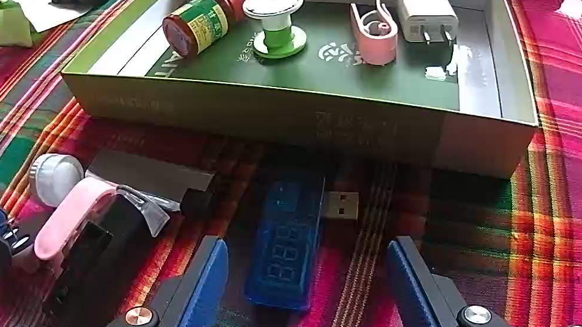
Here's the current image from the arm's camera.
Query: In normalised coordinates running from -1 at the left edge to +1 at the right edge, is the white charger's horizontal coordinate negative or positive?
Result: positive
Query: If the blue USB meter is nudged a bit to the right in the camera view, does the horizontal gap between it and the white charger shrink?
Result: yes
Query: In a camera frame with z pointing forward, is the z-offset from the red-capped bottle at 202,21 to the blue USB meter positive or negative?
Result: negative
Query: With pixel x increasing to the right, is the red-capped bottle at 202,21's x-coordinate minus the image centre's x positive or negative?
Result: negative
Query: Would the red-capped bottle at 202,21 need a longer hook than the blue USB meter to pull it in to the camera?
Result: yes
Query: If the camera pans left, will the red-capped bottle at 202,21 drift toward the middle of the frame?
Result: yes
